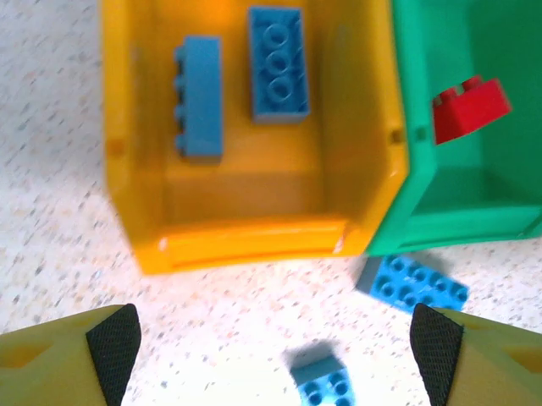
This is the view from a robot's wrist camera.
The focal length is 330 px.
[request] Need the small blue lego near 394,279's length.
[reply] Best guess, 6.5 cm.
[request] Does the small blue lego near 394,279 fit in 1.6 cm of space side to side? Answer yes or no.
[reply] No.
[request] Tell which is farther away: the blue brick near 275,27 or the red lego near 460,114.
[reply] The farther one is the blue brick.
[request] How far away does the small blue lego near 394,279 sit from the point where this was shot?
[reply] Its depth is about 20.1 cm.
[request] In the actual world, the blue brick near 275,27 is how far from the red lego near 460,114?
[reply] Estimated: 11.1 cm.
